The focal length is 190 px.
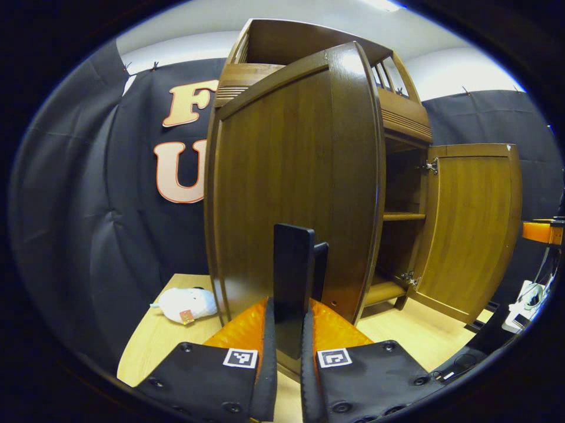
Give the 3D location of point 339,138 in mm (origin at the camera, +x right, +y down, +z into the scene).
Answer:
(43, -63, 128)

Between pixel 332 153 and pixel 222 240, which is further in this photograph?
pixel 222 240

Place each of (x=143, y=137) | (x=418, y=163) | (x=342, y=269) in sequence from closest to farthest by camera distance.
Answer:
1. (x=342, y=269)
2. (x=418, y=163)
3. (x=143, y=137)

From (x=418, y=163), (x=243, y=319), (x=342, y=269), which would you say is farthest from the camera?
(x=418, y=163)

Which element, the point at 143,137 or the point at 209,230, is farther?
the point at 143,137

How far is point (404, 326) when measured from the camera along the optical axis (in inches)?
15.34

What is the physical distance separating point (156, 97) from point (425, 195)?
4.281 ft

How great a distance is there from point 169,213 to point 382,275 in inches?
38.22

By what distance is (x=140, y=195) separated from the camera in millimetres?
749

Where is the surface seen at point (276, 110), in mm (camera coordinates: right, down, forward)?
(-7, -129, 182)

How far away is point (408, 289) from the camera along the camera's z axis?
1.460 ft

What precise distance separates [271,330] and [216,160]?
11.74 inches

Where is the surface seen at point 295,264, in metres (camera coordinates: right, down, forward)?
(0.007, 0.035, 0.105)

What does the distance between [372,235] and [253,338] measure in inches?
4.00

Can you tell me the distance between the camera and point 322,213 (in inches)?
5.70

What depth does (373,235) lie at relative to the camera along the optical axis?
0.371 feet

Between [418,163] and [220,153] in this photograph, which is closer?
[220,153]

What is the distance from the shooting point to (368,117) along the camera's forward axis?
107mm

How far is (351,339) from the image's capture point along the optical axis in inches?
2.79

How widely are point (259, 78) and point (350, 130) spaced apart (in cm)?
32.1

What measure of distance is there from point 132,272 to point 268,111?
103.1 centimetres

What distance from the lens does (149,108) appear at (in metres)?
0.674

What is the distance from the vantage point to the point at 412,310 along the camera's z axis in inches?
18.25
